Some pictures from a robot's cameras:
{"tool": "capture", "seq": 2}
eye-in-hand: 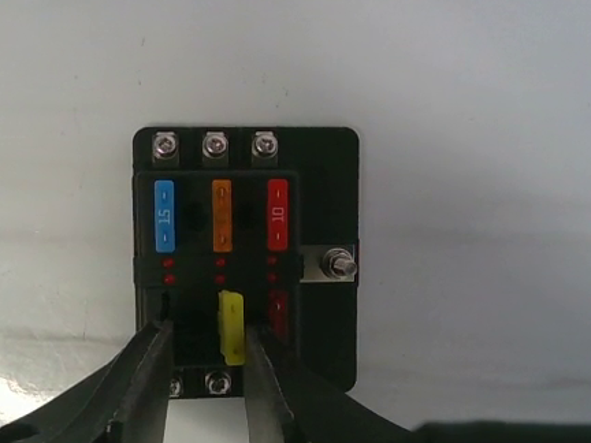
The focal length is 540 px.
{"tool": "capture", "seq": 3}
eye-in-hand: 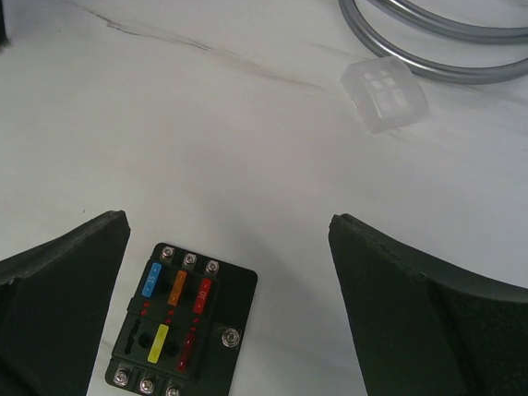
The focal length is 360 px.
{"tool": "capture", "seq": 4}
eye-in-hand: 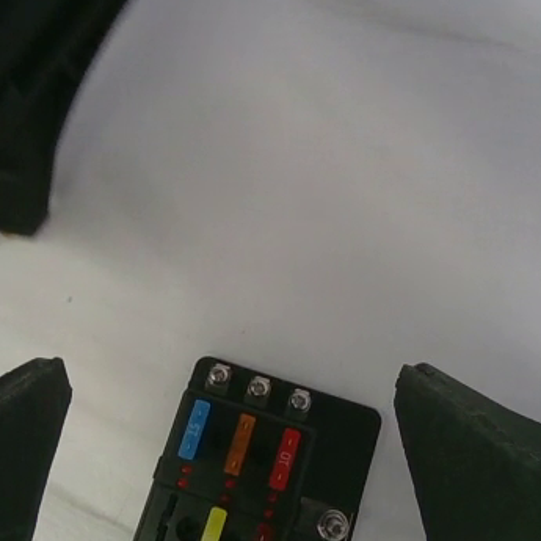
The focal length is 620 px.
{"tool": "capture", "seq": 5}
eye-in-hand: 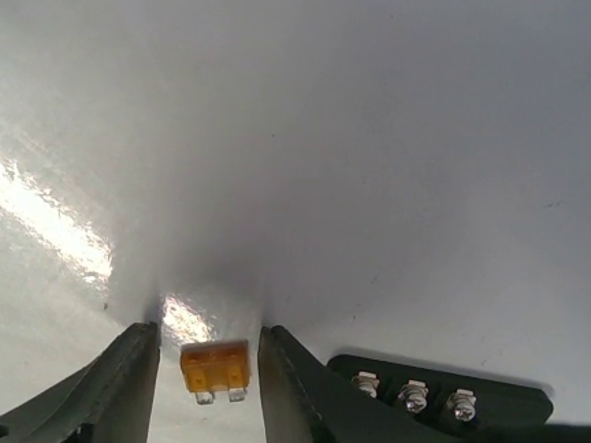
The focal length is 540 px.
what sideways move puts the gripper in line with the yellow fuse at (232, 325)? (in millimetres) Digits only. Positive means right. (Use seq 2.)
+10
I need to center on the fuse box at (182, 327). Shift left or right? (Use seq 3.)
left
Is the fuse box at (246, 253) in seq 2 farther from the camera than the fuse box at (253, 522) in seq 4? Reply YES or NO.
NO
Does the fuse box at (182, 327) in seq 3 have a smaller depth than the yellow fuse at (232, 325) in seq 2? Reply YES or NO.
NO
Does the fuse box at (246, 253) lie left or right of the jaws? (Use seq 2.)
right
